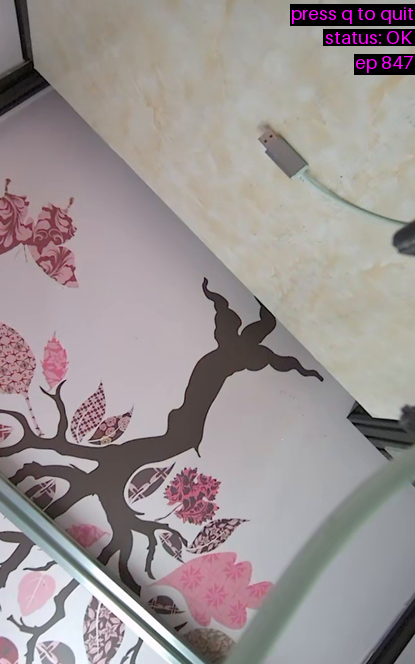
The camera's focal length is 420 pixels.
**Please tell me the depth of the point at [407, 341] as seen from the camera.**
18.6in

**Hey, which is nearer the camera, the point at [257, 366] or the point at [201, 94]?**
the point at [201, 94]

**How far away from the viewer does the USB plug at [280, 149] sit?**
14.9in

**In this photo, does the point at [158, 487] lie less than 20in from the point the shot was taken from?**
no

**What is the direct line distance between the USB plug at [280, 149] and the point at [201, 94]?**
3.9in

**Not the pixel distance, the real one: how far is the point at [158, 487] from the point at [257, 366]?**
9.5in

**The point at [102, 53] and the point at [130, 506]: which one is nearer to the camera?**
the point at [102, 53]

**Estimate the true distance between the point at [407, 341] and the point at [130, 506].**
16.8in

